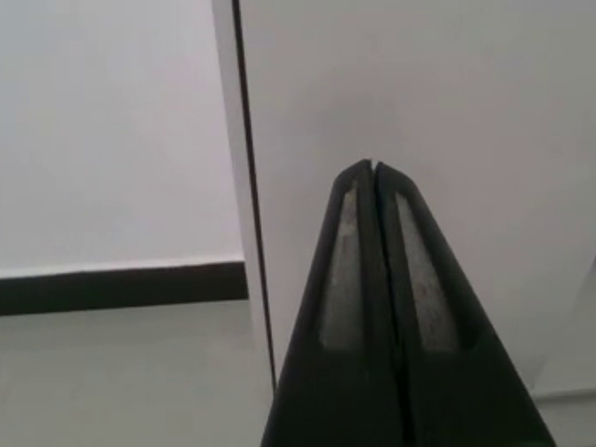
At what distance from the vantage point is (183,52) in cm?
56.4

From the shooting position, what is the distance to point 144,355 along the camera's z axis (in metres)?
0.74

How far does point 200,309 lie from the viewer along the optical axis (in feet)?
2.59

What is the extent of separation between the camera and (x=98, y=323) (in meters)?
0.78

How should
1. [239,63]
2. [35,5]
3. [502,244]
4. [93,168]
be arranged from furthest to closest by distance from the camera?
[93,168] > [35,5] > [502,244] > [239,63]

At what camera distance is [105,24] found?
54.1cm

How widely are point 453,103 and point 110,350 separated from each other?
606mm

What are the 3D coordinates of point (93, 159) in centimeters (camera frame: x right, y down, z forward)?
(-23.1, -7.3, 64.5)

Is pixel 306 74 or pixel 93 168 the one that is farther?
pixel 93 168

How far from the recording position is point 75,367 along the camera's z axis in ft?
2.42

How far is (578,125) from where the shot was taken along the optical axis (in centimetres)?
31.5

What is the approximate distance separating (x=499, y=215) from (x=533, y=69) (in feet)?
0.34

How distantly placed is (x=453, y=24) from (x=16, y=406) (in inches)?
27.09

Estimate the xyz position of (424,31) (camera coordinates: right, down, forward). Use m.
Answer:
(0.061, -0.093, 0.265)

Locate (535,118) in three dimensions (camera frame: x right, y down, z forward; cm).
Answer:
(13.4, -5.9, 30.8)

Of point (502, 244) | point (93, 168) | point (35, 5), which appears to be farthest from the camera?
point (93, 168)

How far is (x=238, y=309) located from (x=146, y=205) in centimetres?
19.7

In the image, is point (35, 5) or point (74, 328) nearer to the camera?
point (35, 5)

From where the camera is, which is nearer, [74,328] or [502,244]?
[502,244]

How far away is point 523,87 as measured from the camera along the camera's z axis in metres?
0.29

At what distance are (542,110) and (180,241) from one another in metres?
0.53

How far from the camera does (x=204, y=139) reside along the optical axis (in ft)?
2.08

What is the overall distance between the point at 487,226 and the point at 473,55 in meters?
0.13
